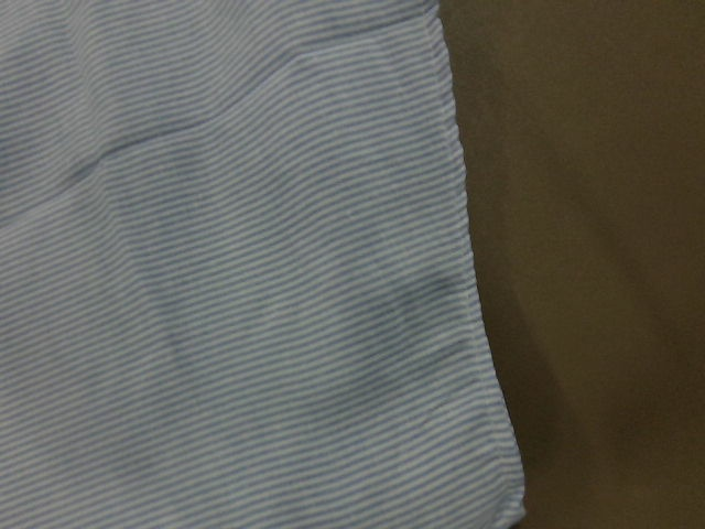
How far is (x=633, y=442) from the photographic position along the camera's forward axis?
0.510 feet

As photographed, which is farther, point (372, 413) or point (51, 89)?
point (51, 89)

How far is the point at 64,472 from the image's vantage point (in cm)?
16.2

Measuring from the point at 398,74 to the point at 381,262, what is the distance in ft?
0.199

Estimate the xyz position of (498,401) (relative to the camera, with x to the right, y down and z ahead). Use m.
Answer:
(0.043, 0.041, 0.152)

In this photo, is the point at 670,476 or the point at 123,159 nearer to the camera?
the point at 670,476

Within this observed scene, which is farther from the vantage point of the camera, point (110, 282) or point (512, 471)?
point (110, 282)

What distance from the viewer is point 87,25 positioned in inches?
7.04

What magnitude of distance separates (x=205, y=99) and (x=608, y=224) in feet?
0.456

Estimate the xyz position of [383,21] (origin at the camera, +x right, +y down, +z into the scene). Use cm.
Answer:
(1.0, -7.8, 16.5)

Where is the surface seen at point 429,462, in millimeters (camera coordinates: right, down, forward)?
(22, 58, 149)

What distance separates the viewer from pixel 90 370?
0.547 feet

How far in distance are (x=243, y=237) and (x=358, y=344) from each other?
0.168ft

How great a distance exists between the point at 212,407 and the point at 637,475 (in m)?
0.132

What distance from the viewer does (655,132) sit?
0.163m

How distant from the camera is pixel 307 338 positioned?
0.158 metres

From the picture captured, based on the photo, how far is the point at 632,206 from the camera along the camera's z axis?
162 mm

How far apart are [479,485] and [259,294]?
0.287 feet

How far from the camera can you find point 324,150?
0.160 meters

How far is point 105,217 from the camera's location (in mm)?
172

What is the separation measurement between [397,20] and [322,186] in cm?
6.0
